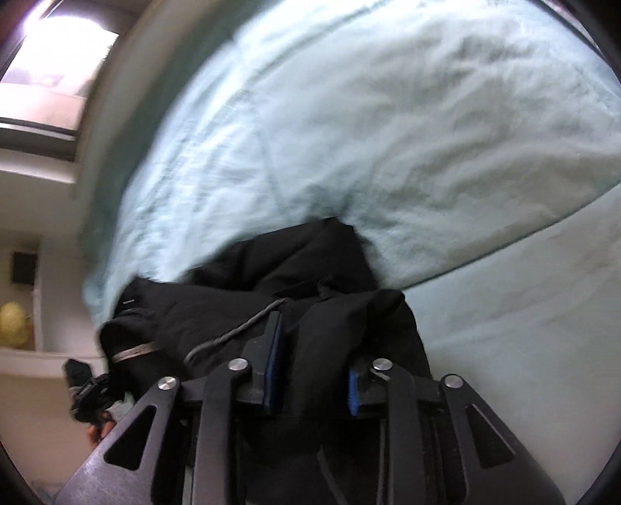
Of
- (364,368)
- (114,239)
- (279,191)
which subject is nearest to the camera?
(364,368)

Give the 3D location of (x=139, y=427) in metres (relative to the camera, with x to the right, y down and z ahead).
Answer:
(-0.049, 0.048, 0.042)

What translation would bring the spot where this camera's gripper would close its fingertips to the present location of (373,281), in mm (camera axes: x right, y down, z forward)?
(49, -19, 52)

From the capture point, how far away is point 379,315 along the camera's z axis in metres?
0.102

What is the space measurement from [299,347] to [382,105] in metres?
0.210

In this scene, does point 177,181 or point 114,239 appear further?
point 114,239

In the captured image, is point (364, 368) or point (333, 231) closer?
point (364, 368)

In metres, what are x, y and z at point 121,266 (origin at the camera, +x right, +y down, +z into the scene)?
(-0.580, 0.022, 0.572)

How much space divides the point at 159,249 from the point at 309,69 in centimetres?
40.5

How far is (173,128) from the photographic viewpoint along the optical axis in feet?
1.292

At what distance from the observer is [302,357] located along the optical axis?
8.7 centimetres

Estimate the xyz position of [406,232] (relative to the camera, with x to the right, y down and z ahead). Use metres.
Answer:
(0.075, -0.021, 0.172)

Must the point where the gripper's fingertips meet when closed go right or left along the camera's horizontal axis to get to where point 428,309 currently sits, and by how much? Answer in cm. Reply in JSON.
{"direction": "right", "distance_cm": 8.8}

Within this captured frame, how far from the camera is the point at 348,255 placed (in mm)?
186

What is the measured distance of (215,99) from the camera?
0.321m

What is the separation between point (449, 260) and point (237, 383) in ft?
0.515

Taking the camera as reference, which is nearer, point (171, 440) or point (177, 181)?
point (171, 440)

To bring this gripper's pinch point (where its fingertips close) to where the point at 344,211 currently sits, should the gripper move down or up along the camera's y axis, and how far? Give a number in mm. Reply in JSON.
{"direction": "up", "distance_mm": 78}

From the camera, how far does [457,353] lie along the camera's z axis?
5.52 inches

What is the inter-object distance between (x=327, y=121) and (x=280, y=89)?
10.2cm

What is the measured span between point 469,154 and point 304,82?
0.203 m

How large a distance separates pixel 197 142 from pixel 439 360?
0.441 meters

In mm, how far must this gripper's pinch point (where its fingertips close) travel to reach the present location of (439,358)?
104

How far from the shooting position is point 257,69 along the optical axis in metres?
0.271

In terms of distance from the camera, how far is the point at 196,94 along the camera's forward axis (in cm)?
35.1

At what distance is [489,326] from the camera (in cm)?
13.0

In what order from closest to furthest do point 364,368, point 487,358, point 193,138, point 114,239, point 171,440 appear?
point 171,440 → point 364,368 → point 487,358 → point 193,138 → point 114,239
